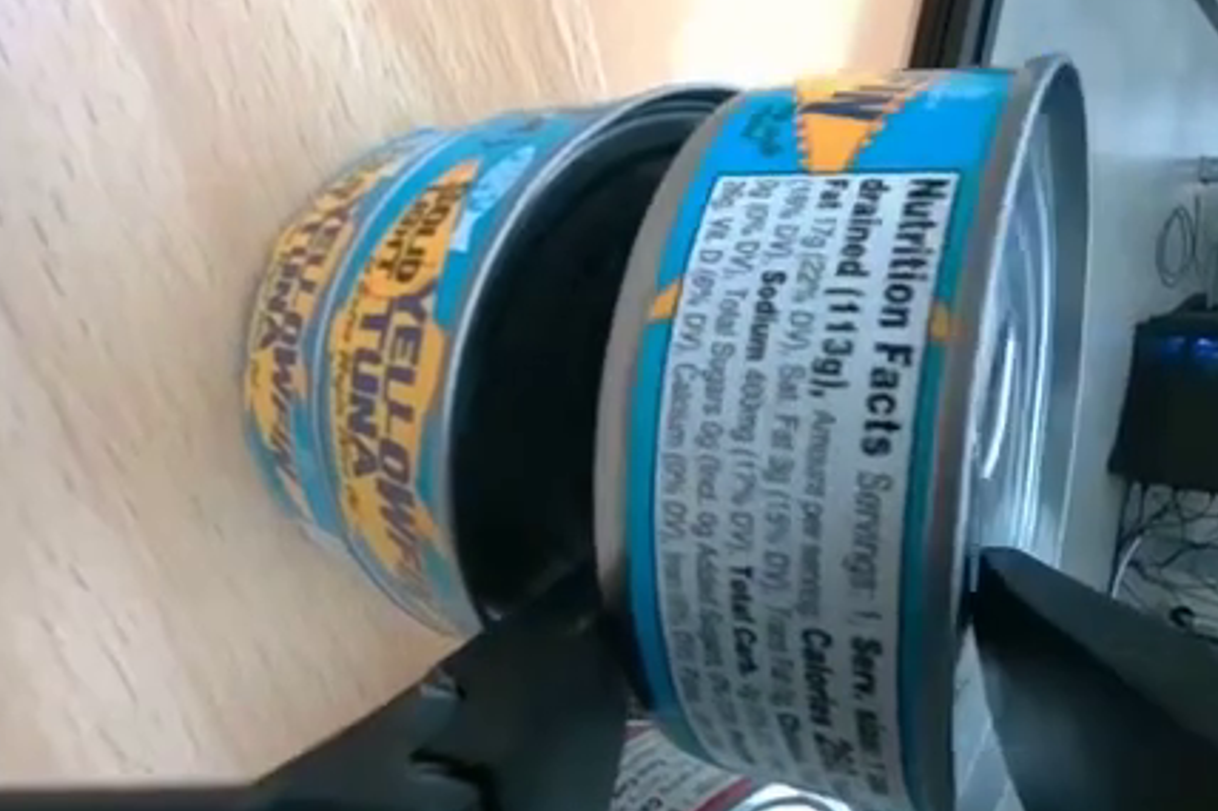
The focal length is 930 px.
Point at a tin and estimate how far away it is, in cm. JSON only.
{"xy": [840, 362], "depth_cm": 8.5}
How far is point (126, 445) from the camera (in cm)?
13.8
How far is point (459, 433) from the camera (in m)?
0.105
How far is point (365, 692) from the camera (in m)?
0.173
